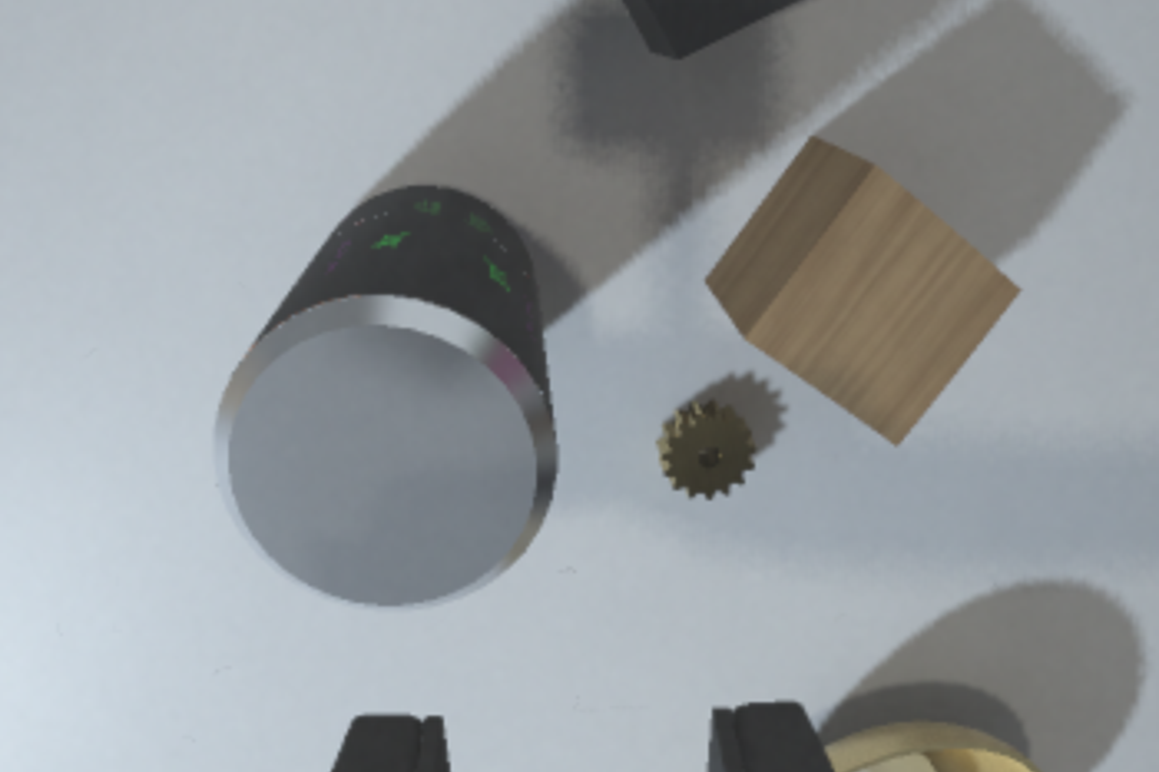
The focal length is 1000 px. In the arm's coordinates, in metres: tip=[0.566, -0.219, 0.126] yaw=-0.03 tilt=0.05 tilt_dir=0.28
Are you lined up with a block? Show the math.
Block: pixel (859, 289)
Spot straight below the gripper: (550, 479)
Gap right in the image: about 0.082 m
Gap up in the image: about 0.016 m
Image right, in the arm's axes = (cos(yaw), sin(yaw)) = (cos(-0.03), sin(-0.03)) = (1.000, -0.030)
Image up, in the arm's axes = (-sin(yaw), cos(yaw)) = (0.030, 1.000)
Move = gap right * image right + gap up * image up = 0.082 * (1.000, -0.030) + 0.016 * (0.030, 1.000) = (0.082, 0.014) m
Target = tip + move = (0.566, -0.219) + (0.082, 0.014) = (0.648, -0.205) m
Length of the move = sqrt(0.082^2 + 0.014^2) = 0.083 m
Lined up (within 0.02 m)? 0.083 >= 0.02, so no
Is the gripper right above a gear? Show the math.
Gear: pixel (713, 462)
Spot straight below the gripper: (550, 479)
Gap right in the image: about 0.055 m
Gap up in the image: about -0.052 m
Image right, in the arm's axes = (cos(yaw), sin(yaw)) = (cos(-0.03), sin(-0.03)) = (1.000, -0.030)
Image up, in the arm's axes = (-sin(yaw), cos(yaw)) = (0.030, 1.000)
Move = gap right * image right + gap up * image up = 0.055 * (1.000, -0.030) + (-0.052) * (0.030, 1.000) = (0.053, -0.054) m
Target = tip + move = (0.566, -0.219) + (0.053, -0.054) = (0.619, -0.273) m
Length of the move = sqrt(0.053^2 + (-0.054)^2) = 0.076 m
Lined up (within 0.02 m)? 0.076 >= 0.02, so no
